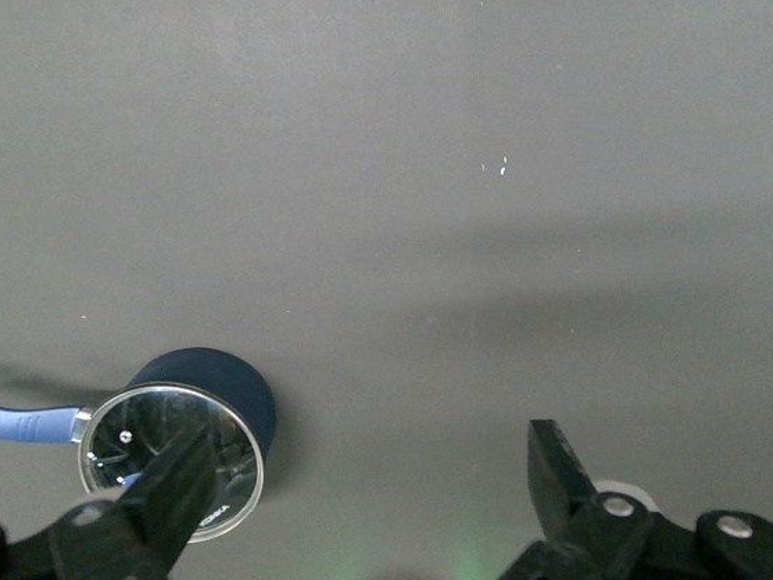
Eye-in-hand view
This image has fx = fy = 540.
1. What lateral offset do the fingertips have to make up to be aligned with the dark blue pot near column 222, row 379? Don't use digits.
Seven inches to the left.
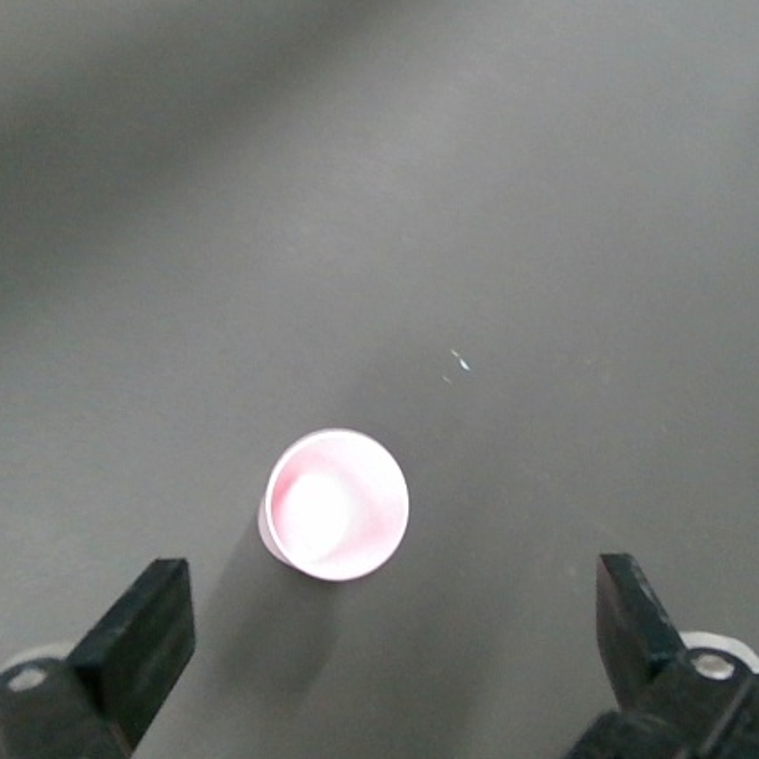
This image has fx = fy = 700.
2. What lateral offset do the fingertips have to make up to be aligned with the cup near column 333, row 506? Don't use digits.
Two inches to the left.
